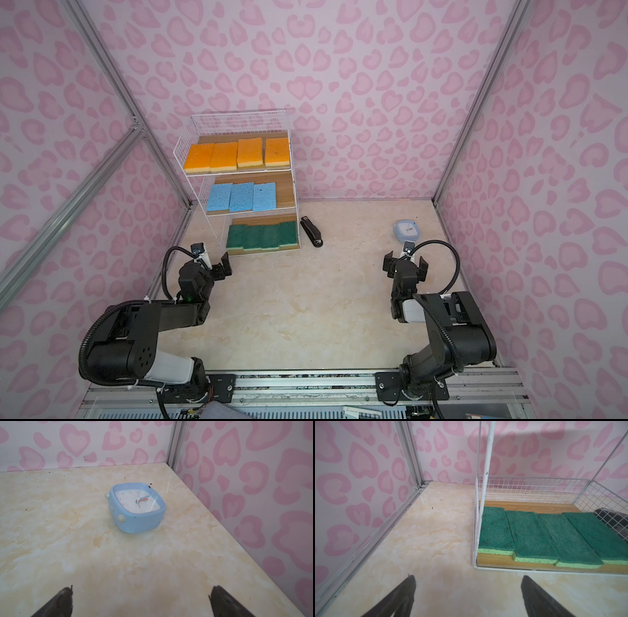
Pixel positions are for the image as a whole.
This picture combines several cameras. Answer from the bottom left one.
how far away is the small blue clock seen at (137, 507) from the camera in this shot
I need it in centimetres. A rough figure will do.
24 cm
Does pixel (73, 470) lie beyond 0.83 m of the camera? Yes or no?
No
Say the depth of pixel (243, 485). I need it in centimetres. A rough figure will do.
31 cm
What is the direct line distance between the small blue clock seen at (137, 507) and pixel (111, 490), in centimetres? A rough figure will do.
5 cm
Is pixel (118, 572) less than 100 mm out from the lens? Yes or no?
No
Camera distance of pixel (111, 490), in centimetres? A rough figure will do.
24 cm
